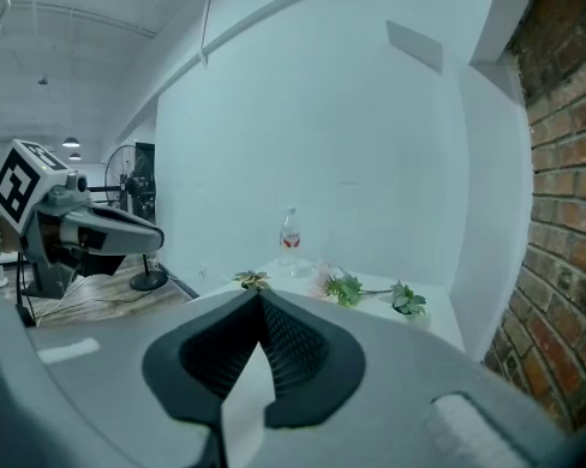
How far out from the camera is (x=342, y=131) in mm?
637

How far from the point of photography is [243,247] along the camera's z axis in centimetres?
101.3

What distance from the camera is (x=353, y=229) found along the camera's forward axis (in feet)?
2.335

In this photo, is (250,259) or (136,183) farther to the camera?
(136,183)

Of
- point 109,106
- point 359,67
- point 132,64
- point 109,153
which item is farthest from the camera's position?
point 109,153

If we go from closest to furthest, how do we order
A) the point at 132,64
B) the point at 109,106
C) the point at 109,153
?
1. the point at 132,64
2. the point at 109,106
3. the point at 109,153

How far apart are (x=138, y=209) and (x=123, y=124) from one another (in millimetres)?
2093

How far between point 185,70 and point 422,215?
6.251ft

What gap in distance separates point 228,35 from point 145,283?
2239 millimetres

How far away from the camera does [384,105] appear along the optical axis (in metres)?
0.541

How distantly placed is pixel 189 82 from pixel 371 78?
1.382m

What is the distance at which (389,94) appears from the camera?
520 millimetres

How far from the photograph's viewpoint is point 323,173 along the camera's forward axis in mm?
715

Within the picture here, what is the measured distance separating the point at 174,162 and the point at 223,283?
42.55 inches

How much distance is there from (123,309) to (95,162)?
420.5 centimetres

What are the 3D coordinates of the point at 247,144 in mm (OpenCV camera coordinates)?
(-230, -472, 850)

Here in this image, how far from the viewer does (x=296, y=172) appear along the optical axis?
769mm

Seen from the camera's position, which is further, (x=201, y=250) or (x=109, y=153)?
(x=109, y=153)

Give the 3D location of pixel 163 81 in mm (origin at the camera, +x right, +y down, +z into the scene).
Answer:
(-1213, -1462, 1062)

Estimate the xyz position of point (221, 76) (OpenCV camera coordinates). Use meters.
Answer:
(-0.428, -1.008, 0.819)

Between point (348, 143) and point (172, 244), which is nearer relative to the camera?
point (348, 143)

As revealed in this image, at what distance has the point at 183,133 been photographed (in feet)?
3.636

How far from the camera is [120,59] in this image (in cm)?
121.6
